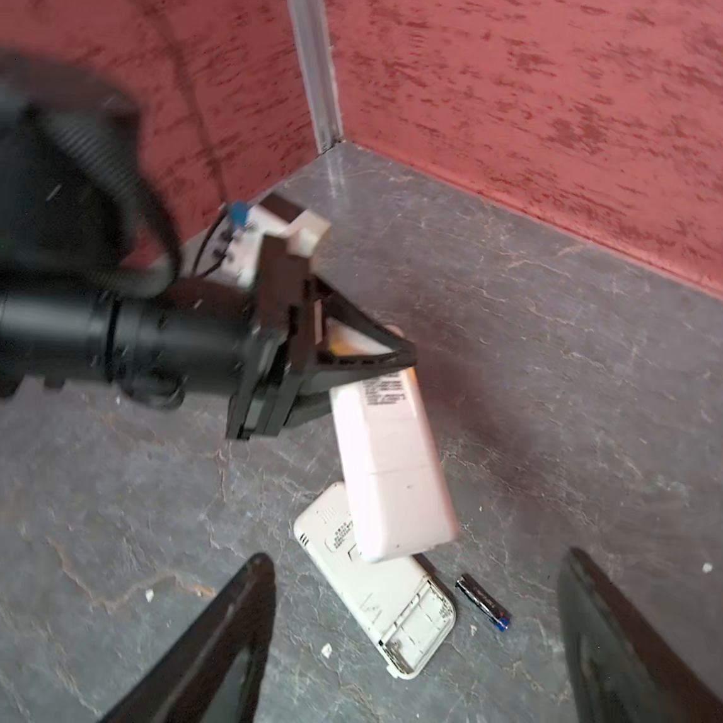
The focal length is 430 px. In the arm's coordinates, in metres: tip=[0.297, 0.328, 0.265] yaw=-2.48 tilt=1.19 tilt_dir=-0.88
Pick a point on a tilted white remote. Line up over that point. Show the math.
Tilted white remote: at (393, 464)
Going straight down, the gripper lands at: (435, 681)
Gap right in the image ~ -0.015 m
Gap up in the image ~ 0.074 m
Image right, in the arm's axes = (cos(yaw), sin(yaw)) = (cos(-2.48), sin(-2.48)) = (-0.789, -0.614)
Image up, in the arm's axes = (-sin(yaw), cos(yaw)) = (0.614, -0.789)
Move = gap right * image right + gap up * image up = -0.015 * (-0.789, -0.614) + 0.074 * (0.614, -0.789) = (0.057, -0.049) m
New position = tip + move = (0.297, 0.328) + (0.057, -0.049) = (0.354, 0.279) m
Distance to move = sqrt(0.057**2 + (-0.049)**2) = 0.075 m
Lined up before moving (within 0.02 m)? 0.075 >= 0.02, so no
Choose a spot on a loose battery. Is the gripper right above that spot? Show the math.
Loose battery: at (480, 601)
Going straight down, the gripper lands at: (435, 681)
Gap right in the image ~ 0.034 m
Gap up in the image ~ 0.042 m
Image right, in the arm's axes = (cos(yaw), sin(yaw)) = (cos(-2.48), sin(-2.48)) = (-0.789, -0.614)
Image up, in the arm's axes = (-sin(yaw), cos(yaw)) = (0.614, -0.789)
Move = gap right * image right + gap up * image up = 0.034 * (-0.789, -0.614) + 0.042 * (0.614, -0.789) = (-0.001, -0.054) m
New position = tip + move = (0.297, 0.328) + (-0.001, -0.054) = (0.296, 0.274) m
Distance to move = sqrt((-0.001)**2 + (-0.054)**2) = 0.054 m
Lined up (within 0.02 m)? 0.054 >= 0.02, so no
